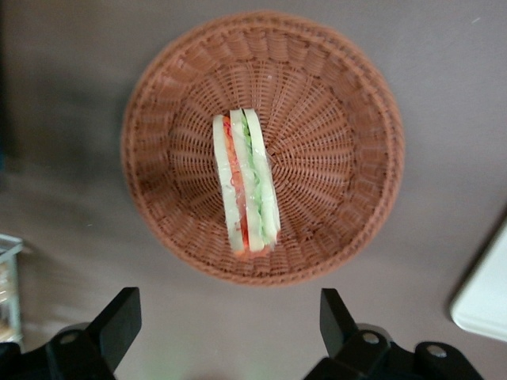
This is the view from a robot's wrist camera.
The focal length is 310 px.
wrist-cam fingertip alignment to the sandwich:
Right 0.4 centimeters and up 3.9 centimeters.
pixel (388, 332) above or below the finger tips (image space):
Below.
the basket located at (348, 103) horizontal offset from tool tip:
Right 11.0 centimeters.
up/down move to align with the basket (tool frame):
Up 12.0 centimeters.
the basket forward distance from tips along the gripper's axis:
18.0 centimeters.
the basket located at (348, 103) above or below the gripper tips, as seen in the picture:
Above.
